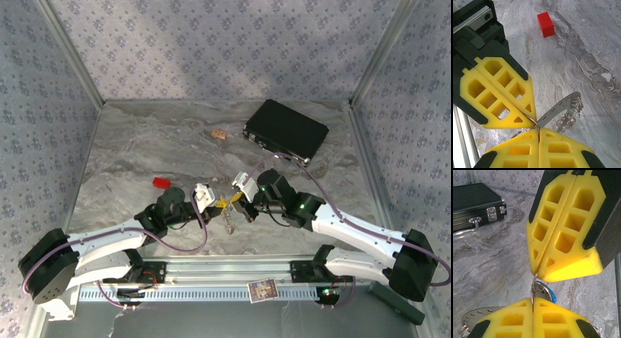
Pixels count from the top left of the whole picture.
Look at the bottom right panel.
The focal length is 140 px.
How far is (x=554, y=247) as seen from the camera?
7.9 centimetres

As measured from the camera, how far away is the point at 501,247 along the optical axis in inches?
13.70

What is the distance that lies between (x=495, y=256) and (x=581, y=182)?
28.6 cm

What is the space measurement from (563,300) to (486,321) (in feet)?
0.70

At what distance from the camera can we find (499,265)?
30.6cm

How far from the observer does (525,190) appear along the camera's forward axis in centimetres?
69.2

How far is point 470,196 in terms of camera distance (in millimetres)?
408

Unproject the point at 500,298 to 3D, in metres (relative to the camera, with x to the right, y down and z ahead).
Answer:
(-0.068, 0.081, 0.249)

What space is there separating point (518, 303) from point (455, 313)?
0.20 meters

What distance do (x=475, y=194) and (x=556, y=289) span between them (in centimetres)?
37.9

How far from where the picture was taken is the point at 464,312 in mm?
224

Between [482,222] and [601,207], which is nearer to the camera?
[601,207]

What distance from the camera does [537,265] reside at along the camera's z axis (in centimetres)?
8.6

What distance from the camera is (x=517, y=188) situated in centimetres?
70.0

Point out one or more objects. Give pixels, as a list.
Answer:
- blue key (548, 293)

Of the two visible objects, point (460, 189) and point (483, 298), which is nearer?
point (483, 298)

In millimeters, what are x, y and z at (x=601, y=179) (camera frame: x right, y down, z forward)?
(29, -34, 64)
